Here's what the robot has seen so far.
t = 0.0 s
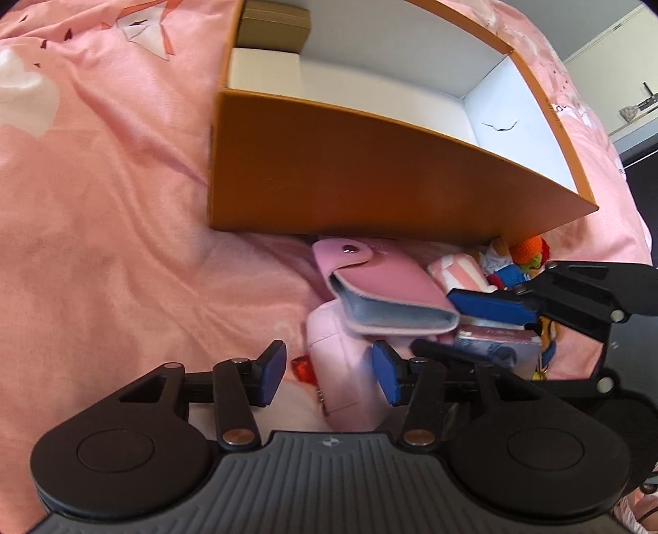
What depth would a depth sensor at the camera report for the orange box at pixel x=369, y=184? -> About 0.150 metres.
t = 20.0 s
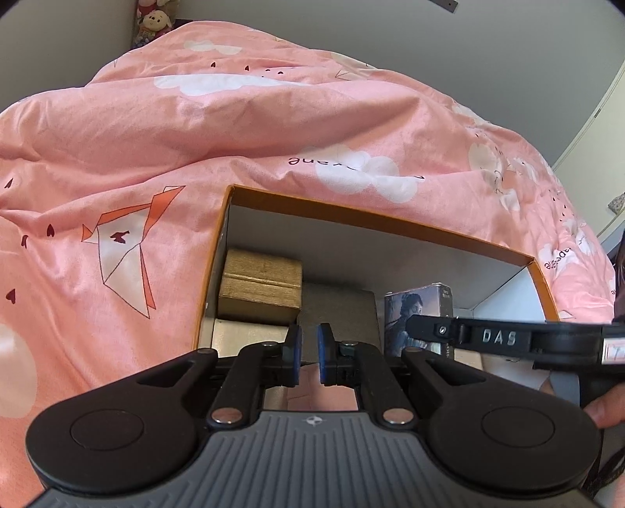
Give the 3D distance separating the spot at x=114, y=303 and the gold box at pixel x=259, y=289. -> My estimate is 0.120 metres.
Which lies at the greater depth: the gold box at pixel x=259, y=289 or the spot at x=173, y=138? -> I'd go with the spot at x=173, y=138.
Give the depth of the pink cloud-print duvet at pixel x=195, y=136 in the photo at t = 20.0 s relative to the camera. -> Estimated at 0.284 metres.
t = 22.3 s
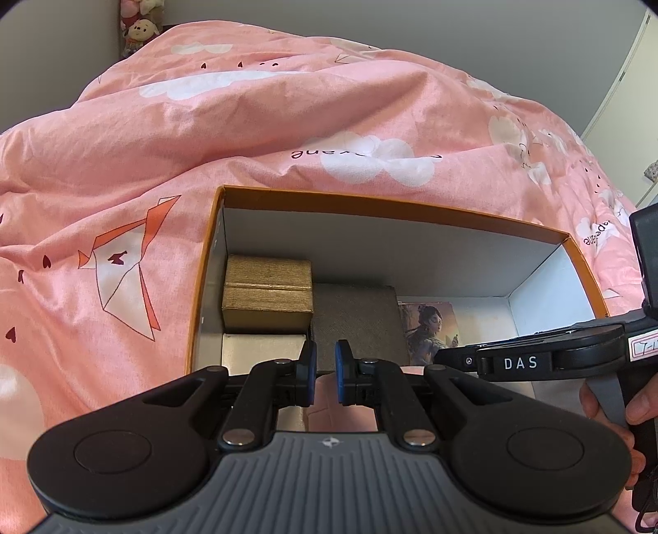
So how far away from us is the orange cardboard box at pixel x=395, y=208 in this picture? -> The depth is 0.189 metres.
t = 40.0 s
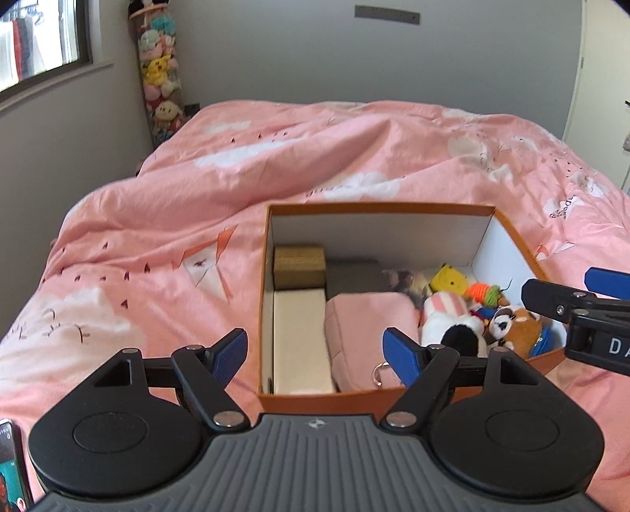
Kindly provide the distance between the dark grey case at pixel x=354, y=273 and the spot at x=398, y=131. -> Close to 0.337 metres.
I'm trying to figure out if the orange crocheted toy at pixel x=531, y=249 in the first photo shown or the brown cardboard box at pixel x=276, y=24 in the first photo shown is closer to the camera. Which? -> The brown cardboard box is nearer.
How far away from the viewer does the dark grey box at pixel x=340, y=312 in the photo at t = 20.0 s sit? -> I'd estimate 0.241 metres.
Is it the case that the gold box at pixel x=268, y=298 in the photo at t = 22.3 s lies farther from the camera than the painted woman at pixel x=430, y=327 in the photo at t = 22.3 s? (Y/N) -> N
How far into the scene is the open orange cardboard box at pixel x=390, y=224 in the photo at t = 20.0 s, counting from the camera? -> The depth is 0.207 metres.
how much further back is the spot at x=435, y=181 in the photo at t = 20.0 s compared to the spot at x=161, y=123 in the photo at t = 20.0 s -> by 0.089 metres
